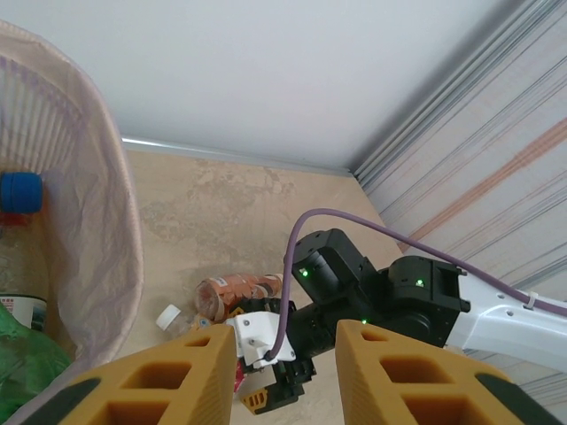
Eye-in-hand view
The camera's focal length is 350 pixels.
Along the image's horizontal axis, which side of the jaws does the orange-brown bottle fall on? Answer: left
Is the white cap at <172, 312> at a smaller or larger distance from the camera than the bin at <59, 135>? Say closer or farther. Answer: farther
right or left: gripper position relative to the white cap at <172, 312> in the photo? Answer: right
